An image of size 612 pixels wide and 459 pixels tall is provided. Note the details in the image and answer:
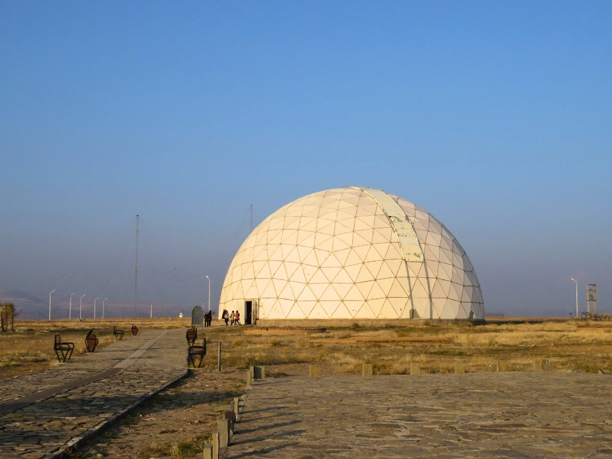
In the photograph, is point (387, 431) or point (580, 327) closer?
point (387, 431)

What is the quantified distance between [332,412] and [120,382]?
6.61m

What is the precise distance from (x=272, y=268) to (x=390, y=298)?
926 centimetres

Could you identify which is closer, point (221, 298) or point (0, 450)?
point (0, 450)

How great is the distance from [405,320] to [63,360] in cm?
2847

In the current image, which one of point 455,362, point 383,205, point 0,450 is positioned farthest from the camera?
point 383,205

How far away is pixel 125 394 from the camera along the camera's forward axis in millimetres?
13157

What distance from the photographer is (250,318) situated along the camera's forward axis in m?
52.2

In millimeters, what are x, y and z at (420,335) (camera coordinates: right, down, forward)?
(5852, 5431, 34970)

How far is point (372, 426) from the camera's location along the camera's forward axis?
883 cm

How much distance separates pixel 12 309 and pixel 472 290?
114 ft

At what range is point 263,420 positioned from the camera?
9.43m

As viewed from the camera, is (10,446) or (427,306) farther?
(427,306)

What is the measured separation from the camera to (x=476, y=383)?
1391cm

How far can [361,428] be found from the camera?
870 centimetres

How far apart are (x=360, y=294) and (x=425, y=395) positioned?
3509 cm

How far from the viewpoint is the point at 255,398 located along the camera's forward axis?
11.9 meters

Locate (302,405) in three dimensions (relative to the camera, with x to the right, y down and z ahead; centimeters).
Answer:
(-6, 283, 1091)

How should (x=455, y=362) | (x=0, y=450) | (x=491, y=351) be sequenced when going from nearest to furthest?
(x=0, y=450) < (x=455, y=362) < (x=491, y=351)

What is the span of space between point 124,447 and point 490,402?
228 inches

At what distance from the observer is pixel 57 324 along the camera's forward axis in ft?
246

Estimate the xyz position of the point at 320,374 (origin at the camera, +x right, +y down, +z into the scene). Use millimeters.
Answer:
(383, 3723, 17476)

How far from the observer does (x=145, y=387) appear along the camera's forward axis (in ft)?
47.0
